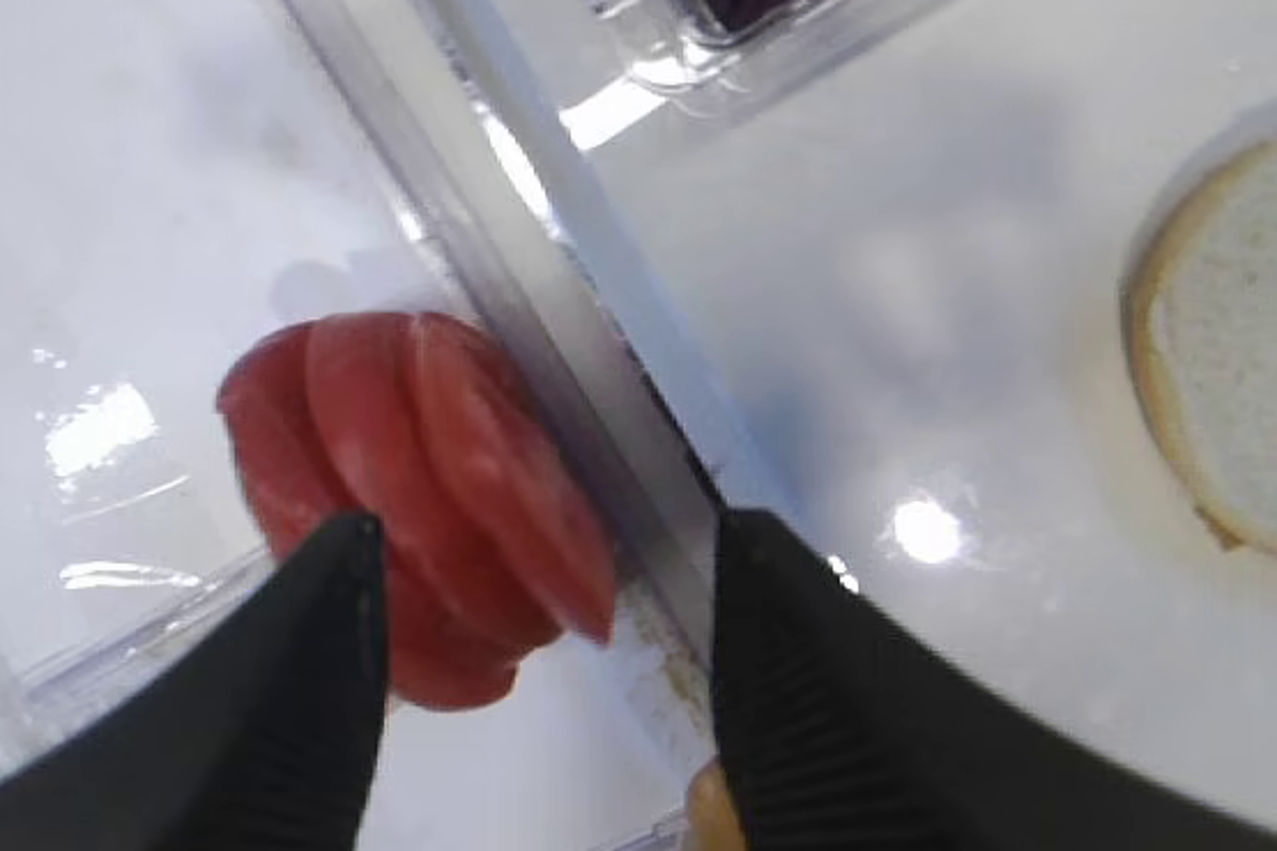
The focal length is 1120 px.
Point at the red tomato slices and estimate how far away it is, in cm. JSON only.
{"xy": [415, 488], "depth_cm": 20.7}
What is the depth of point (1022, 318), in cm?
23.0
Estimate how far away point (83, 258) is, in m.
0.273
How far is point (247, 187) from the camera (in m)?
0.262
